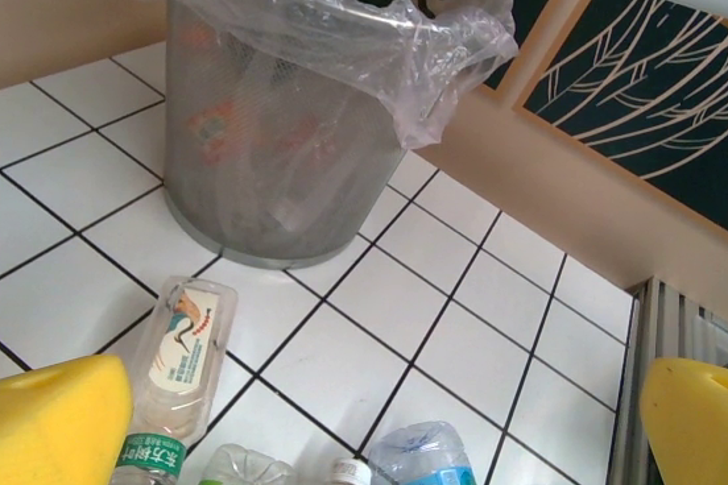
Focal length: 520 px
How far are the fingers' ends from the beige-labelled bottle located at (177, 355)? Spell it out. twenty-nine centimetres
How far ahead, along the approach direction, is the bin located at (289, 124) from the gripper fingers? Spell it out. twenty-nine centimetres
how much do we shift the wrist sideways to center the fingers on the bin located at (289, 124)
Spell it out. left by seven centimetres
